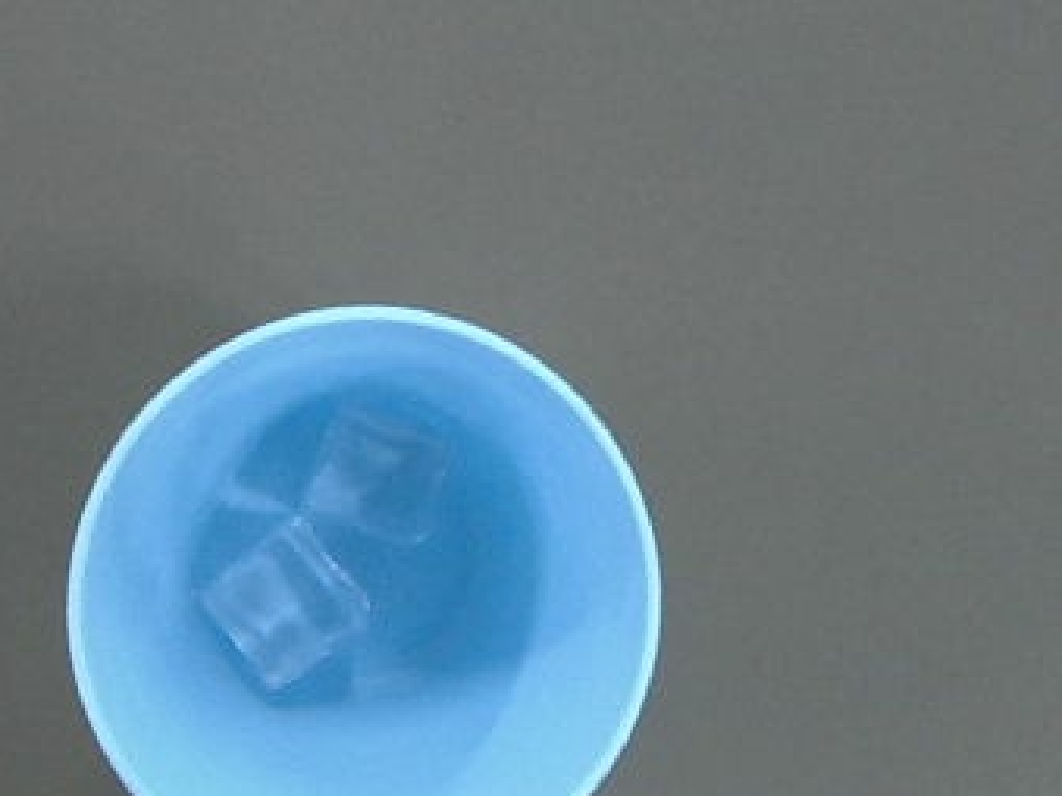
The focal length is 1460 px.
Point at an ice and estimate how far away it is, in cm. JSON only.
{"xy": [289, 609], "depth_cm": 26.2}
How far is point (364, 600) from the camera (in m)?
0.264
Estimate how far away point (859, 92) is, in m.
0.286
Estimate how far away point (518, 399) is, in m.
0.208
